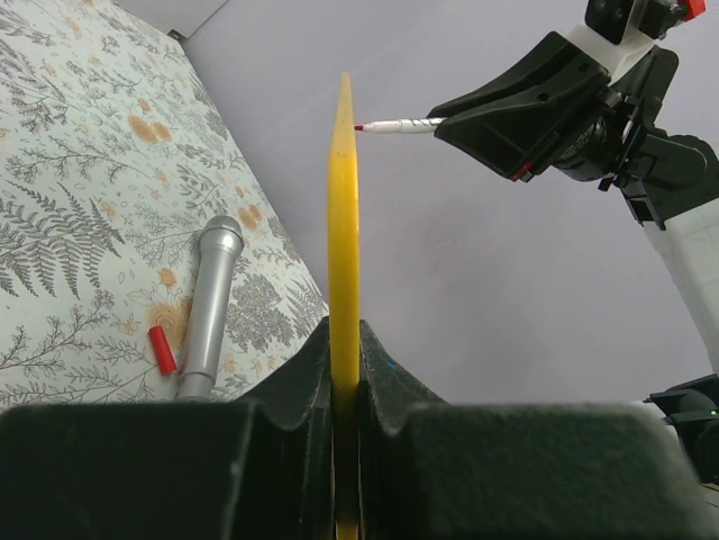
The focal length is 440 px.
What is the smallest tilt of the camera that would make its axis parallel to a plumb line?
around 75°
